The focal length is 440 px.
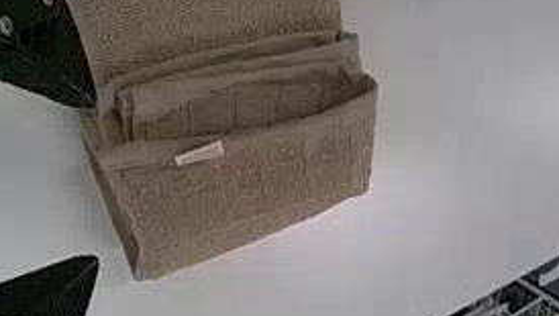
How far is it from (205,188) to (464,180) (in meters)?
0.288

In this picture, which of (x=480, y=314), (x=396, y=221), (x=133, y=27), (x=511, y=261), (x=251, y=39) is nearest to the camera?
(x=133, y=27)

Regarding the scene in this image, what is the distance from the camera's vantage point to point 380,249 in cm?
42.1

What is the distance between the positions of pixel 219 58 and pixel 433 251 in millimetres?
321

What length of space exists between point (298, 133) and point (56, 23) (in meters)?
0.148

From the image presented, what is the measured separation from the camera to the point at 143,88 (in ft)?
0.767

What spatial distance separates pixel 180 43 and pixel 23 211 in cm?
13.7

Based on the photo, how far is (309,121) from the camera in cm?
26.6

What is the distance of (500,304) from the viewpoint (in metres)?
1.886

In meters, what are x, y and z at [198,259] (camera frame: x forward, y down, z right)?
(0.279, 0.065, -0.052)

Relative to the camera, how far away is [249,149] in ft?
0.857

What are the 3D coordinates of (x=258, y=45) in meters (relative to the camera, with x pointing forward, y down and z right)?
(0.265, -0.066, -0.013)

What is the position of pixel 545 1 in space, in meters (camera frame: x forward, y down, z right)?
(0.405, -0.138, 0.233)

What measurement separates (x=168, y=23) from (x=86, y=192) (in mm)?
116

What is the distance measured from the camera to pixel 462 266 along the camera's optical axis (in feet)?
1.621

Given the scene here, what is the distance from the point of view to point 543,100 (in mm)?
456

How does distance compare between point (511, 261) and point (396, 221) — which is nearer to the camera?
point (396, 221)

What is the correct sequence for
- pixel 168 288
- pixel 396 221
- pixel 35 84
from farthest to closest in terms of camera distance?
pixel 396 221, pixel 168 288, pixel 35 84

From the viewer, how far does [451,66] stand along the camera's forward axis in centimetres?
37.9

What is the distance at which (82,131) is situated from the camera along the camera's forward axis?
0.826 ft

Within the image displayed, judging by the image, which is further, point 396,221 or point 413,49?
point 396,221

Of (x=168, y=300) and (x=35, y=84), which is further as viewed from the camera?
(x=168, y=300)

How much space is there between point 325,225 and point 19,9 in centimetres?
28.8
